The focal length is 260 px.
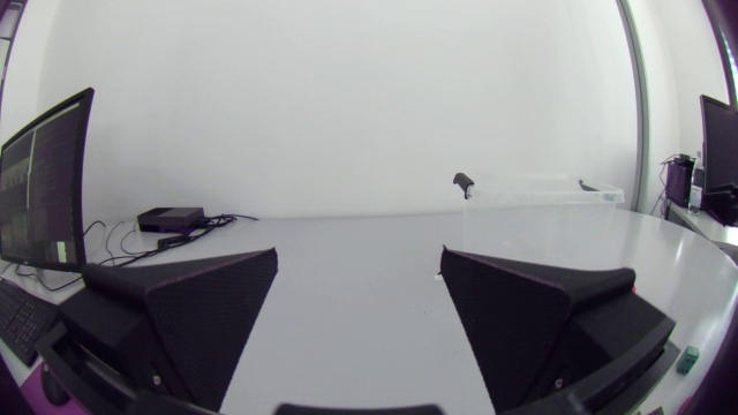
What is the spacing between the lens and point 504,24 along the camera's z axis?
67.8cm

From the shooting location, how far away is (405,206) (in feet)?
2.660

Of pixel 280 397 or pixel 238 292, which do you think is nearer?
pixel 238 292

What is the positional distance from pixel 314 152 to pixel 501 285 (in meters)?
0.745

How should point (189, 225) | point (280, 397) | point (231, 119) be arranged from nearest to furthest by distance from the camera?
point (280, 397) < point (189, 225) < point (231, 119)

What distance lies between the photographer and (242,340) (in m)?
0.069

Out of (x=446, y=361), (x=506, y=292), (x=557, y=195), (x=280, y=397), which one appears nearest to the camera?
(x=506, y=292)

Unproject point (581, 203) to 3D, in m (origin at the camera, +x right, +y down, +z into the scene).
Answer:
(0.308, 0.021, 0.263)

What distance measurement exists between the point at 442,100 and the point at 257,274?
781 mm

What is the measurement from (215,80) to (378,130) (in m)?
0.569

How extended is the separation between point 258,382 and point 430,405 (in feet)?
0.606

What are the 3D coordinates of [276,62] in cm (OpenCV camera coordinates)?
(-25.4, -38.7, 71.6)

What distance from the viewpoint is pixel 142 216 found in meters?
0.657

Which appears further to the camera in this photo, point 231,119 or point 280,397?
point 231,119

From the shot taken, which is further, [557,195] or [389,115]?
[389,115]

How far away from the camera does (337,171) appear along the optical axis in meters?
0.787

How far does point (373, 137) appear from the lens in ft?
2.516

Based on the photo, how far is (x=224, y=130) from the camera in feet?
2.485

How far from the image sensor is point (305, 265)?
502 millimetres

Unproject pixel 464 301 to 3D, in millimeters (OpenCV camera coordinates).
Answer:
(38, 40, 81)

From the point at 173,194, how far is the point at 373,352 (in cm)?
89.6

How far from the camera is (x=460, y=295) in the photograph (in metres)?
0.084

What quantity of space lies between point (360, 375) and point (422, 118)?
0.694 meters
